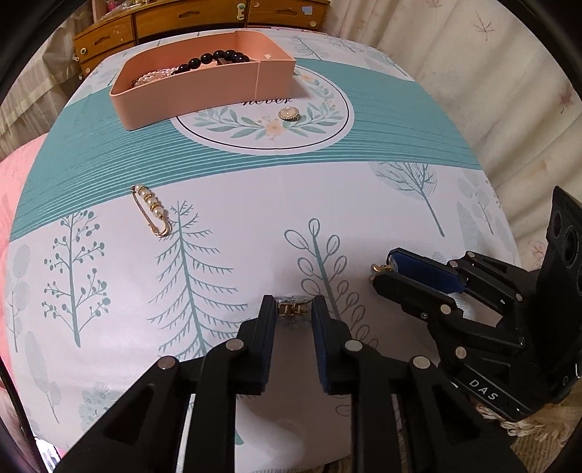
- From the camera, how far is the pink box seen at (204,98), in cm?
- 16.6 cm
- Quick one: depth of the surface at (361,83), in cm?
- 25.4 cm
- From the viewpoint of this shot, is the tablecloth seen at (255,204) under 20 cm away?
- yes
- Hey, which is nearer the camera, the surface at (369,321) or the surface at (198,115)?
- the surface at (369,321)
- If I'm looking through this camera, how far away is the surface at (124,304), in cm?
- 11.1 cm
